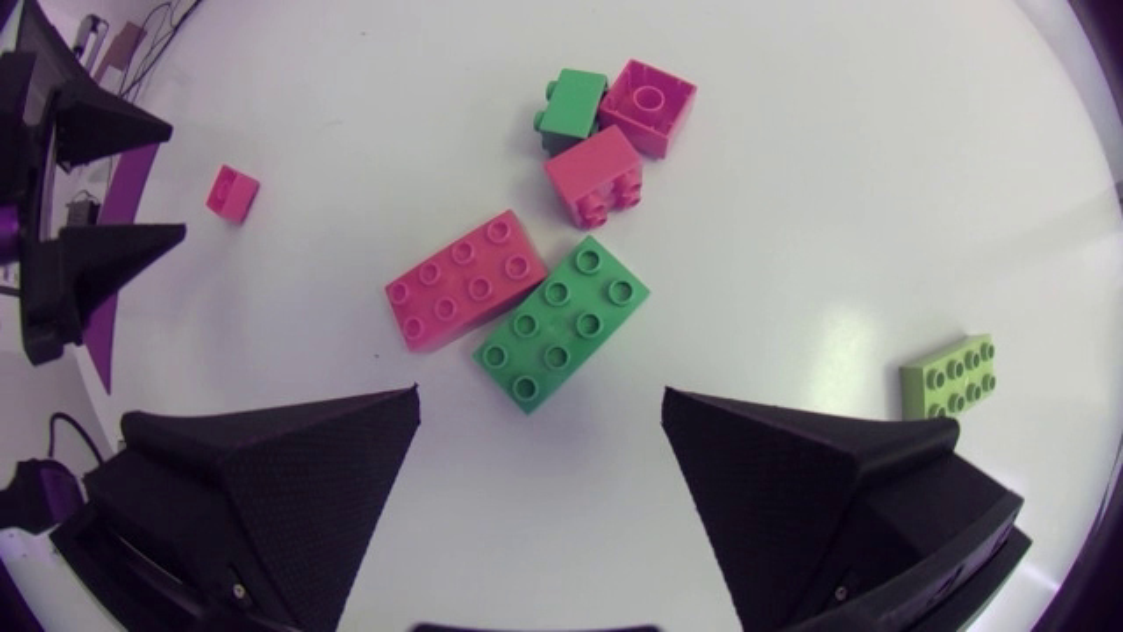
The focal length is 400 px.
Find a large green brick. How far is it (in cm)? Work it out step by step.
Location: (548, 336)
Edges: (499, 385), (620, 263)
Apparent size = √((620 - 499)² + (385 - 263)²) = 172 px
Actual size ≈ 6.2 cm
Depth = focal length × actual size / apparent size = 400 × 6.2 / 172 = 14.4 cm
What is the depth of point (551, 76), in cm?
17.8
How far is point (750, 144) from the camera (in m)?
0.155
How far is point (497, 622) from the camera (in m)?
0.147
